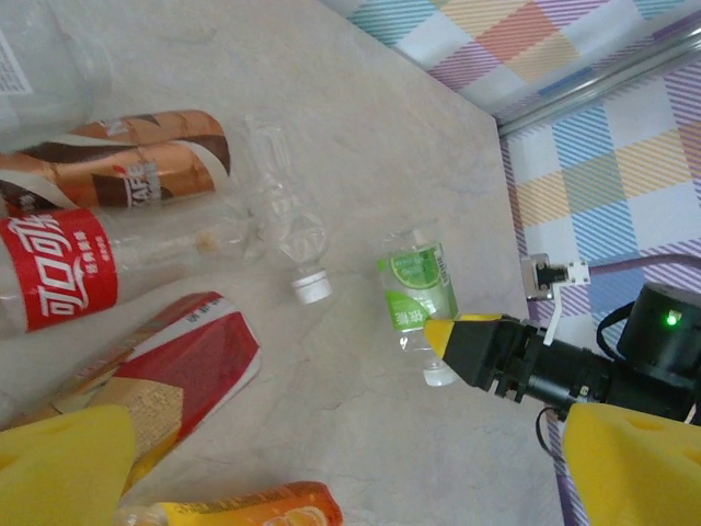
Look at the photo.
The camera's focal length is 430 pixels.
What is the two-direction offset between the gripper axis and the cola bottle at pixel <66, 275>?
left 14.4 centimeters, then down 3.0 centimeters
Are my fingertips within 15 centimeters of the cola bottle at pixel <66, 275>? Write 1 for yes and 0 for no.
0
